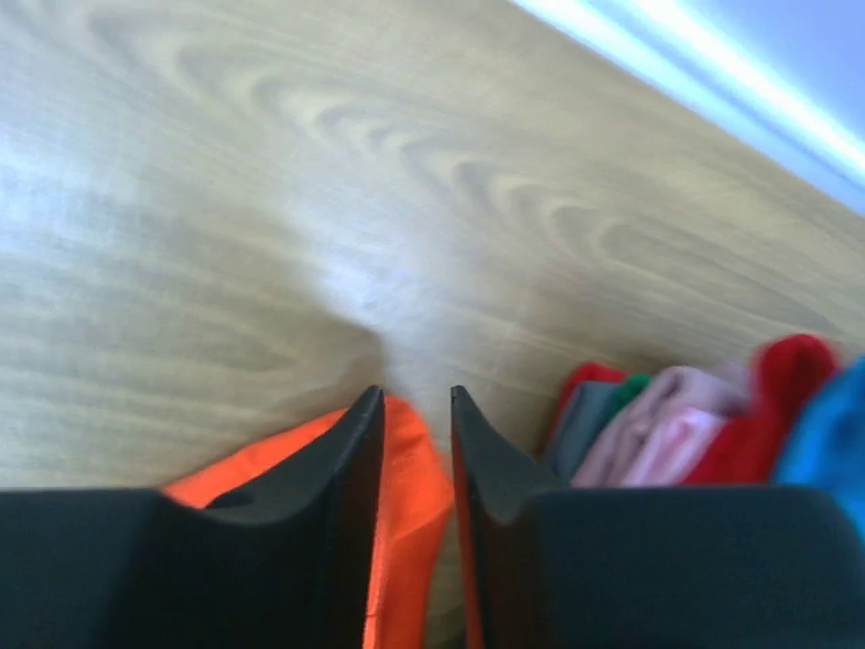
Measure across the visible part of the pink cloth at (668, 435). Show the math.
Physical size ≈ 2.7 cm
Endpoints: (632, 402), (695, 461)
Size in pixels = √((695 − 632)² + (461 − 402)²) = 86 px
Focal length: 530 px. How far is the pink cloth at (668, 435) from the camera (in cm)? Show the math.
Distance from the camera = focal length × physical size / size in pixels = 530 × 2.7 / 86 = 16.6 cm
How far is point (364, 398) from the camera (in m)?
0.14
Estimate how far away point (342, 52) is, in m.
0.16
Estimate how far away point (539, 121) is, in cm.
18.7
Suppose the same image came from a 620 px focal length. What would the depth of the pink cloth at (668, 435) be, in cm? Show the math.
Distance from the camera = focal length × physical size / size in pixels = 620 × 2.7 / 86 = 19.5 cm
